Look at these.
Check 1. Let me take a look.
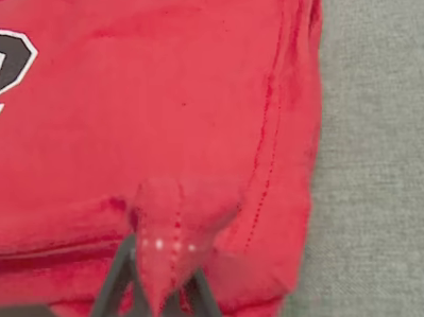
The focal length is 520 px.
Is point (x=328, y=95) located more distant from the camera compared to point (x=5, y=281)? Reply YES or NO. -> YES
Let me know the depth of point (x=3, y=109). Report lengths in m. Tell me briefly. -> The distance from the camera to point (x=3, y=109) is 0.225 metres.
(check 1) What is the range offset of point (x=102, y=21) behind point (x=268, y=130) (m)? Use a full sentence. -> Seen from the camera, point (x=102, y=21) lies further off than point (x=268, y=130) by about 0.069 metres.
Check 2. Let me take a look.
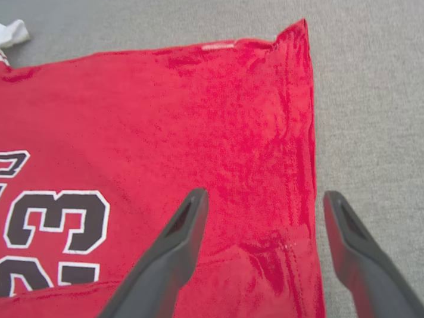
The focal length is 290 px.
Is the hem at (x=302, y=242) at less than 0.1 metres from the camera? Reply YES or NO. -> NO
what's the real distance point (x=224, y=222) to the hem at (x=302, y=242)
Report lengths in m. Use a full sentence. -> The straight-line distance between point (x=224, y=222) and the hem at (x=302, y=242) is 0.050 metres.
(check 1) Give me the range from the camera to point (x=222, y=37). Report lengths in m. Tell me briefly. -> In camera coordinates, point (x=222, y=37) has a depth of 0.227 metres.
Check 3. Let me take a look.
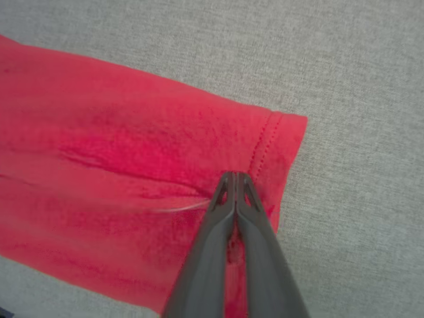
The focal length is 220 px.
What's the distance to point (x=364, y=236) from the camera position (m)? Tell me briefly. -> Point (x=364, y=236) lies at roughly 0.114 metres from the camera.
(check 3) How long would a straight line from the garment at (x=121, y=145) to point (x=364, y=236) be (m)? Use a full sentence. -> The distance of the garment at (x=121, y=145) from point (x=364, y=236) is about 0.146 metres.
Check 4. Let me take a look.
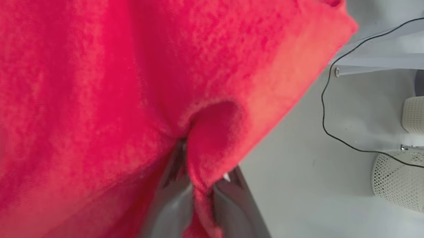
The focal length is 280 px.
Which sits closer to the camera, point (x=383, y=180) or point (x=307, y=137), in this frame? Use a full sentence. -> Out of point (x=383, y=180) and point (x=307, y=137), closest to the camera is point (x=307, y=137).
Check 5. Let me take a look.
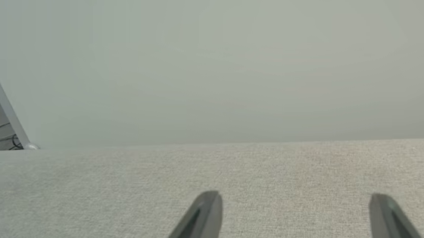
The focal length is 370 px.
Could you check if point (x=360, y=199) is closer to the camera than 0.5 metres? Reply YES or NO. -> YES
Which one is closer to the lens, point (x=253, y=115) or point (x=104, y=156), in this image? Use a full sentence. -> Point (x=253, y=115) and point (x=104, y=156) differ in depth, and the closer of them is point (x=104, y=156).
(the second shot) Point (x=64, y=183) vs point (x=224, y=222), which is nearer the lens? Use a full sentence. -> Of point (x=64, y=183) and point (x=224, y=222), the lower depth value goes to point (x=224, y=222).
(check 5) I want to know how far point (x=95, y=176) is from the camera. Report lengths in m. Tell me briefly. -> Point (x=95, y=176) sits 0.434 metres from the camera.
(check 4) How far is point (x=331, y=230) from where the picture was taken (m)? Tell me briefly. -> The camera sees point (x=331, y=230) at a depth of 1.095 metres.
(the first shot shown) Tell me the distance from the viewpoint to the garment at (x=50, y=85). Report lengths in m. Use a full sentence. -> The distance from the camera to the garment at (x=50, y=85) comes out to 0.227 metres.
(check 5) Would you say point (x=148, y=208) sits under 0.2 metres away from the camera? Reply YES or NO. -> NO
